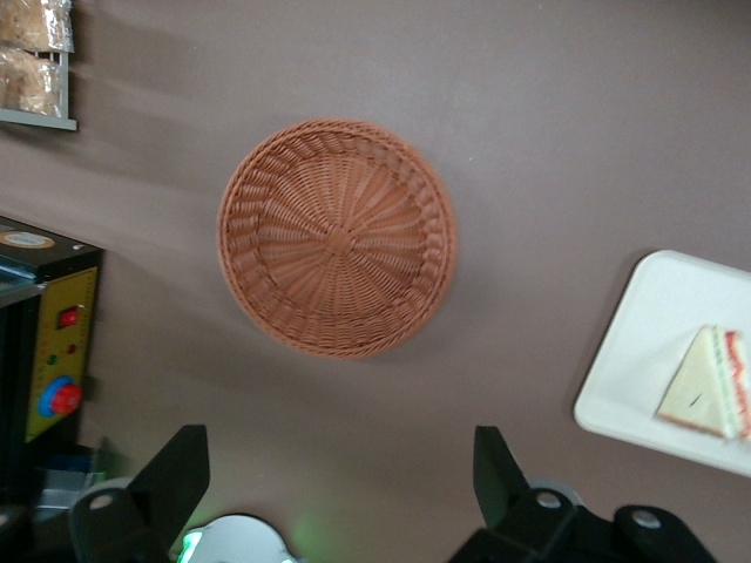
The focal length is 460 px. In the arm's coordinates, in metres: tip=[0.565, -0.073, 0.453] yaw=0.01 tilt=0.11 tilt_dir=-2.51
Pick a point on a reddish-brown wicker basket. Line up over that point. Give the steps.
Reddish-brown wicker basket: at (337, 225)
Where the gripper would land: (396, 251)
Gap right in the picture ~ -0.076 m
Gap up in the picture ~ 0.033 m
Picture right, in the arm's axes = (cos(yaw), sin(yaw)) = (cos(0.01), sin(0.01)) = (1.000, 0.010)
Picture up, in the arm's axes = (-sin(yaw), cos(yaw)) = (-0.010, 1.000)
Move = gap right * picture right + gap up * picture up = -0.076 * (1.000, 0.010) + 0.033 * (-0.010, 1.000) = (-0.076, 0.032) m
Goal = tip + move = (0.565, -0.073) + (-0.076, 0.032) = (0.489, -0.041) m
Length of the move = sqrt((-0.076)**2 + 0.032**2) = 0.082 m
Lined up already (within 0.02 m)? 0.082 >= 0.02, so no
